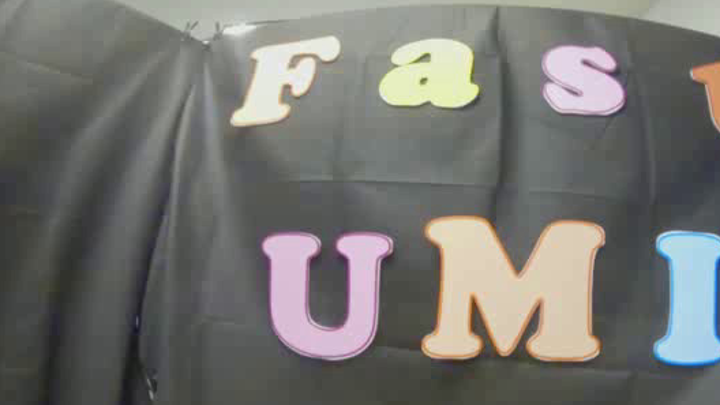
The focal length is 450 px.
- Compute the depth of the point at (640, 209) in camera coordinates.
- Around 31.9 inches.
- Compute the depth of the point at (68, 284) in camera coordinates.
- Around 35.1 inches.
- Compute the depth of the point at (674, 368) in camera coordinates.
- Around 26.6 inches.
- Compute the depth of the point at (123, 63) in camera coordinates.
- Around 44.9 inches.
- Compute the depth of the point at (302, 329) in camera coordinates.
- Around 36.6 inches.
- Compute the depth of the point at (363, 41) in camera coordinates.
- Around 45.4 inches.
